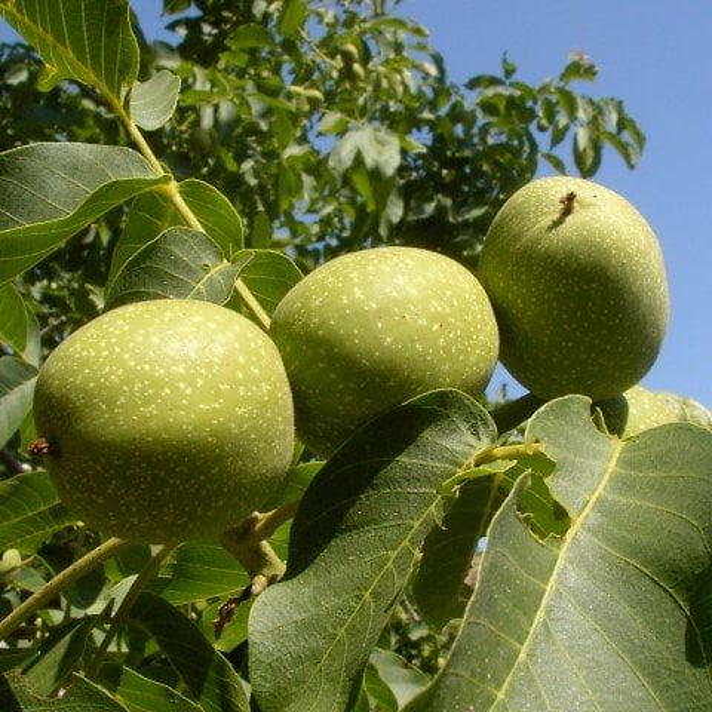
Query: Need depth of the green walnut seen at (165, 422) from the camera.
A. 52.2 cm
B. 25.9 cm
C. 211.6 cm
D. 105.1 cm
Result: B. 25.9 cm
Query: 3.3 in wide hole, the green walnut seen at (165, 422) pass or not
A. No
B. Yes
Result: B. Yes
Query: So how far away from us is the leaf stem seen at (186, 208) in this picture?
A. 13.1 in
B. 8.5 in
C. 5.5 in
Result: A. 13.1 in
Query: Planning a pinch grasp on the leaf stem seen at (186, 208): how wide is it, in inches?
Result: 0.1 in.
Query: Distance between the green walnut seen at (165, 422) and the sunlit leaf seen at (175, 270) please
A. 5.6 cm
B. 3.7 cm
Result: A. 5.6 cm
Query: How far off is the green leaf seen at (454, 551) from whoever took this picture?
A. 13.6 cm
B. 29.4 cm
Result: B. 29.4 cm
